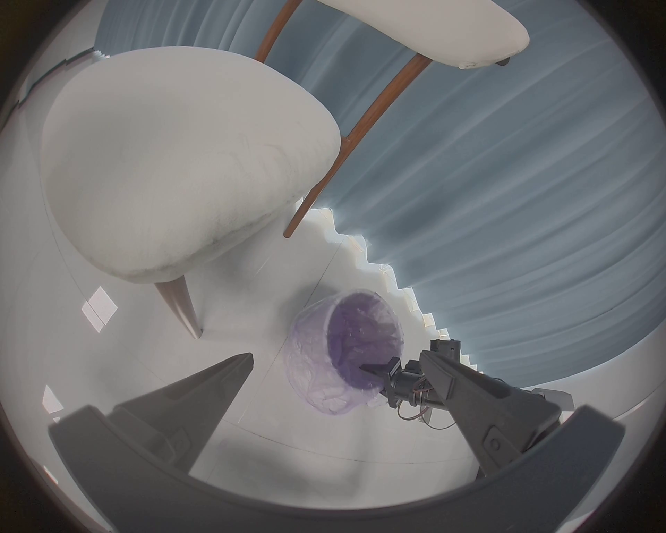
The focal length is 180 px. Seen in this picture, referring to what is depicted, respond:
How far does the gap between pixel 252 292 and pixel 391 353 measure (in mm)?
415

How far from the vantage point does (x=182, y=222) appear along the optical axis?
7.2cm

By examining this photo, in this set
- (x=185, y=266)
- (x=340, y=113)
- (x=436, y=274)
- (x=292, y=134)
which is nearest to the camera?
(x=185, y=266)

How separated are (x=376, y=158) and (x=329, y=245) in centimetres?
37.9

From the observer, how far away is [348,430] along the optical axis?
1.559 feet

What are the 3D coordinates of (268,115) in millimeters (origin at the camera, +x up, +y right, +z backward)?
(148, -63, -137)

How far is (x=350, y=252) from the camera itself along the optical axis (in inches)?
31.68

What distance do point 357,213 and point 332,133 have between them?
44.2 centimetres

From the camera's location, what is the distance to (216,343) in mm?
390

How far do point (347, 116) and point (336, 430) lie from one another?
3.304ft

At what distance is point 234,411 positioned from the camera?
34.1 centimetres

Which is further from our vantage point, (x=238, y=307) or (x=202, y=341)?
(x=238, y=307)

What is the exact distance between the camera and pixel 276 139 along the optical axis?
0.419ft

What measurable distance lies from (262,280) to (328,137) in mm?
442

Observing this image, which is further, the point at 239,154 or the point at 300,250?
the point at 300,250

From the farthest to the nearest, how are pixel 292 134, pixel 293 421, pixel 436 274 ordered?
pixel 436 274 > pixel 293 421 > pixel 292 134

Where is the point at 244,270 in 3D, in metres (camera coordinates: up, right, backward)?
(-0.011, -0.264, -0.504)

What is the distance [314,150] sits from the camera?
0.157 metres

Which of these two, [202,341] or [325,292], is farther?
[325,292]

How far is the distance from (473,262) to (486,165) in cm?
35.3

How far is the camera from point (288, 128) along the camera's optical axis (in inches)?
5.70

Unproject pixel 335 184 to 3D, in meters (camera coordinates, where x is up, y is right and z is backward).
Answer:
(0.302, 0.011, -0.625)

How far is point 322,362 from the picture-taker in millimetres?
297
